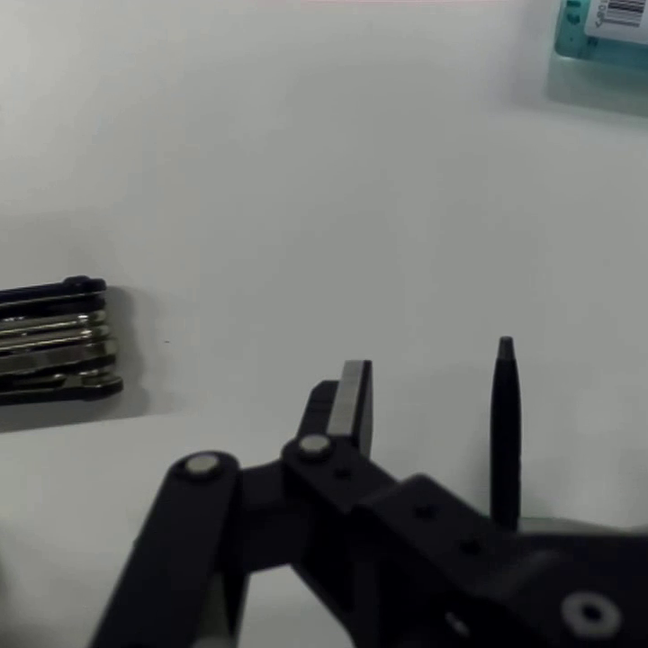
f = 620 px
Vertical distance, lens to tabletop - 8.9 inches.
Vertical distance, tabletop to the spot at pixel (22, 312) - 0.8 inches.
